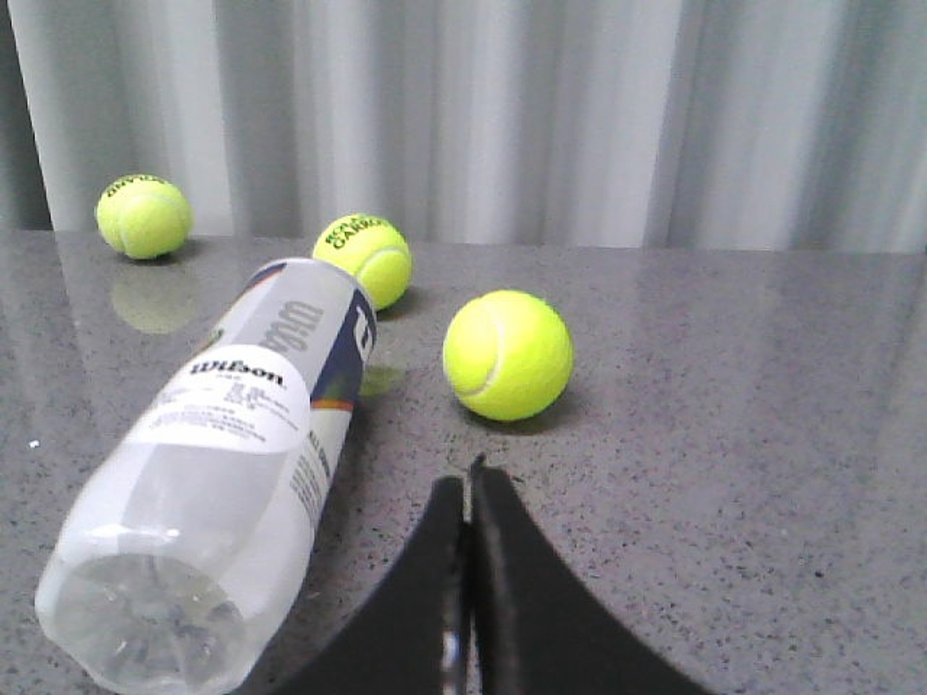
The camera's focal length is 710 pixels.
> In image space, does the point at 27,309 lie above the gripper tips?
yes
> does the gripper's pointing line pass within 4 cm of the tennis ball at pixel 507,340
no
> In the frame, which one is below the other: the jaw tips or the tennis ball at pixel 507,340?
the jaw tips
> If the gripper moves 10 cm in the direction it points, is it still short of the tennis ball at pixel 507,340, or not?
yes
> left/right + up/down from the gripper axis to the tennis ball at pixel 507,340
right 1.9 cm / down 5.6 cm
